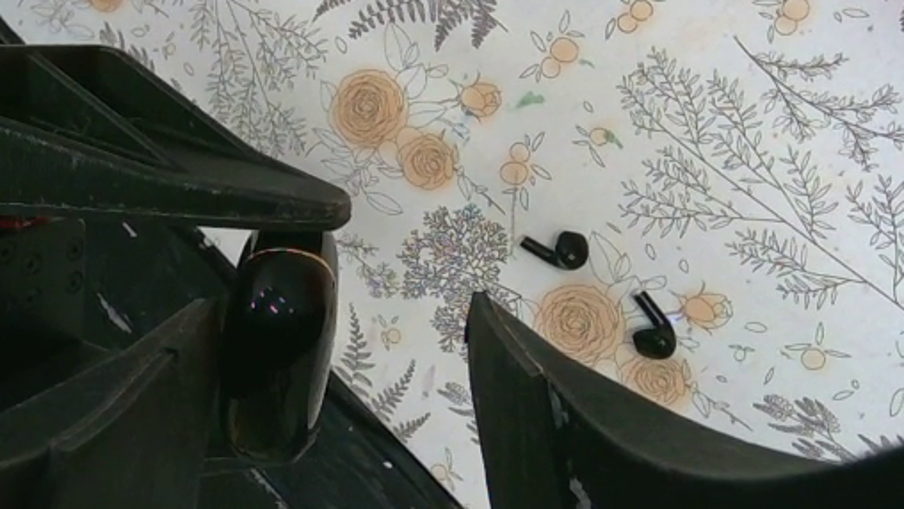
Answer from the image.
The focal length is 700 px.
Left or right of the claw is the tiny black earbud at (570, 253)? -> Right, judging by the image.
